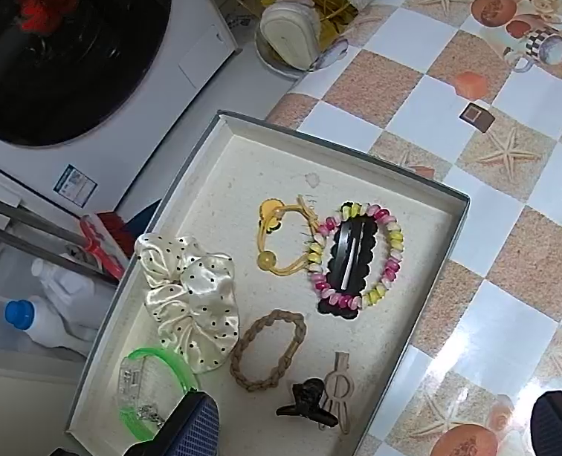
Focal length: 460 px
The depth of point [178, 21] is 96 cm.
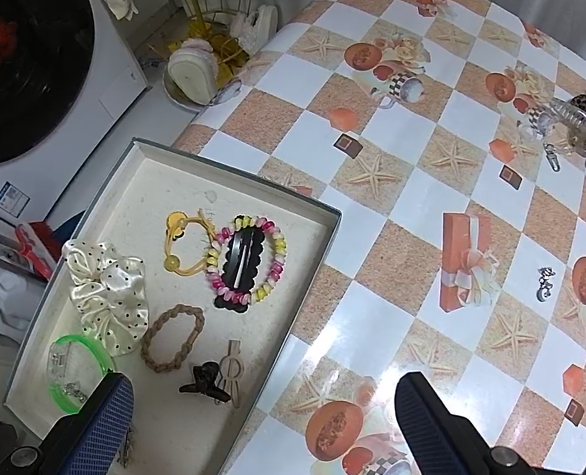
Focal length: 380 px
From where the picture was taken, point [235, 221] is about 32 cm away.
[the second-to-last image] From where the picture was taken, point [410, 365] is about 29 cm away.
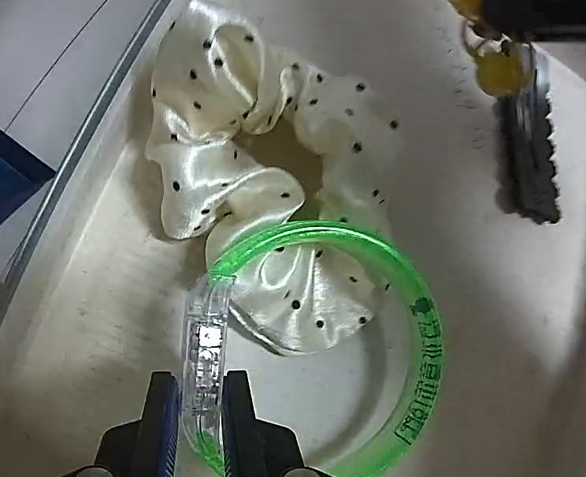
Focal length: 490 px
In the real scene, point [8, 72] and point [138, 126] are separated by 77 cm, point to point.
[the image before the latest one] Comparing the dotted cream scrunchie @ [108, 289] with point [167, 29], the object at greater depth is point [167, 29].
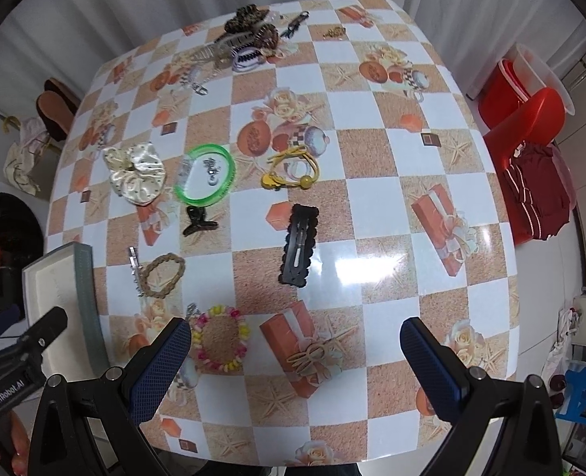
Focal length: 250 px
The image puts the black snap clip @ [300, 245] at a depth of 24 cm.
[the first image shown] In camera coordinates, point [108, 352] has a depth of 35 cm.
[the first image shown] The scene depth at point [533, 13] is 36 cm.
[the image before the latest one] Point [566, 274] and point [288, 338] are 13 cm apart.
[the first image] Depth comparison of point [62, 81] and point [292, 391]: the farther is point [62, 81].
